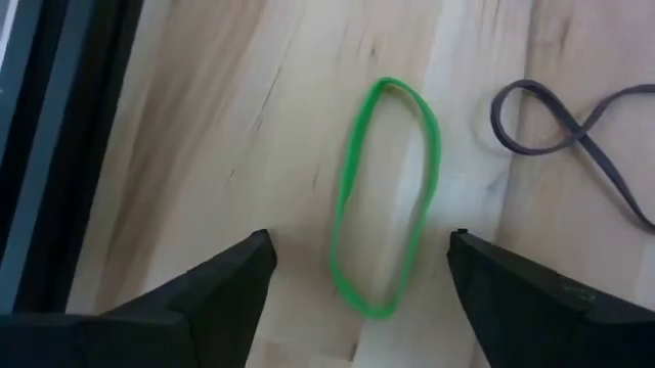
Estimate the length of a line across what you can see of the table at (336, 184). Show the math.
Actual span: about 16.5 cm
Edge pixels: (98, 184), (609, 184)
Span in pixels = 609 - 98 = 511 px
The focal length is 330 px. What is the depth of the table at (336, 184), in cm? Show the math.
Distance from the camera = focal length * actual span / span in pixels = 330 * 16.5 / 511 = 10.7 cm
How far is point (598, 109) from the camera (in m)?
0.11
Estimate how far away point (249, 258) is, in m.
0.09
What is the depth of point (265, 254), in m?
0.10
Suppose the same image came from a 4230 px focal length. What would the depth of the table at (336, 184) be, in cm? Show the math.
Distance from the camera = focal length * actual span / span in pixels = 4230 * 16.5 / 511 = 136.6 cm
